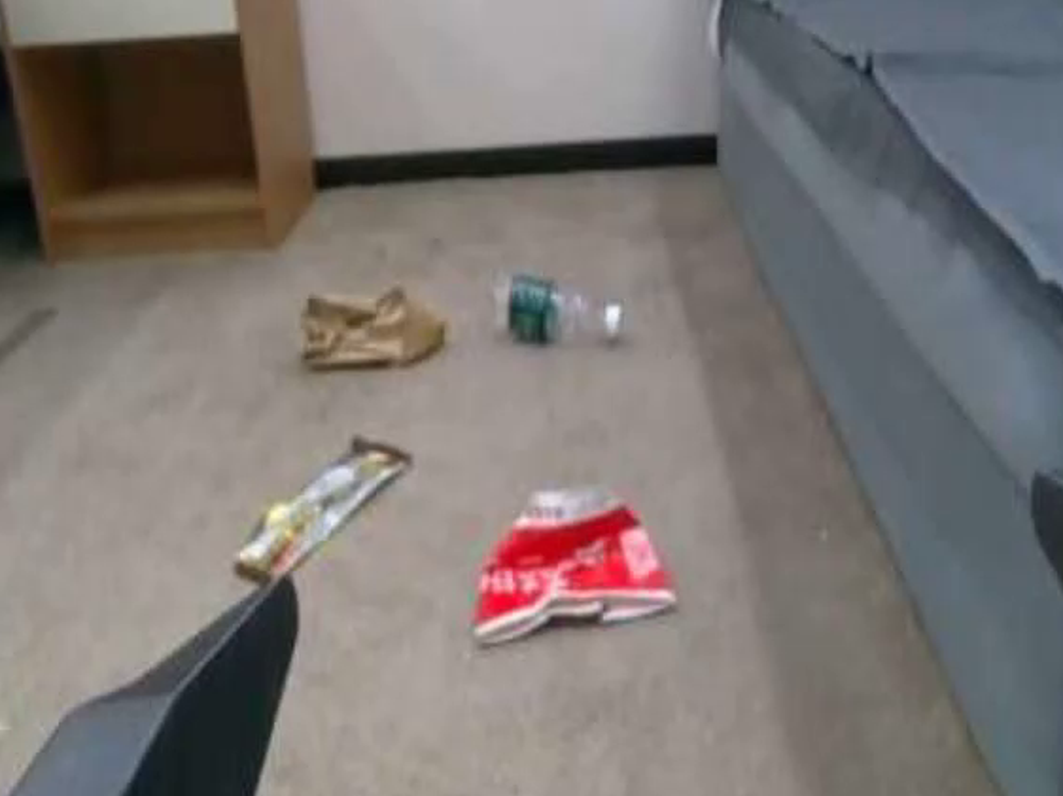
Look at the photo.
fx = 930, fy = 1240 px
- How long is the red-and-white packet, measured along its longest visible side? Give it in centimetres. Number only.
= 14.8
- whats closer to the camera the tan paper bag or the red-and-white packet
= red-and-white packet
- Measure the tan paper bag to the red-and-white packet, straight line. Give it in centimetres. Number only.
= 51.4
